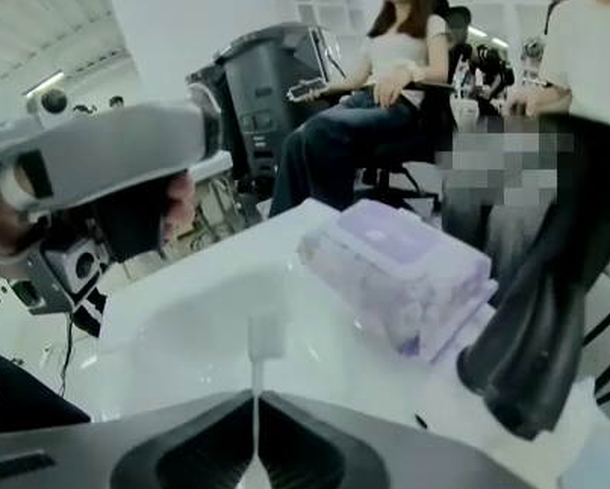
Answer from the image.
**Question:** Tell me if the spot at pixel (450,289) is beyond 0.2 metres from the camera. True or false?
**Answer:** false

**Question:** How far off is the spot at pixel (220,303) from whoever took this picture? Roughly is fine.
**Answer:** 0.28 metres

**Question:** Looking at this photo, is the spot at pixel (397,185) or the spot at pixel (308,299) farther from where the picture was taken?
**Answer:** the spot at pixel (397,185)

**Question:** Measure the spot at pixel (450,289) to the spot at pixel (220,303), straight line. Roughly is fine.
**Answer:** 0.26 metres

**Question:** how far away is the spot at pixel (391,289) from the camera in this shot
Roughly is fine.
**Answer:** 0.16 metres

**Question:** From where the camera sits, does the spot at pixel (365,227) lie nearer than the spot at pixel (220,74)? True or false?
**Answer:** true

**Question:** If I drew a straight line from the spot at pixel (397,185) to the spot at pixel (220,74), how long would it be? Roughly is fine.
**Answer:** 1.39 metres

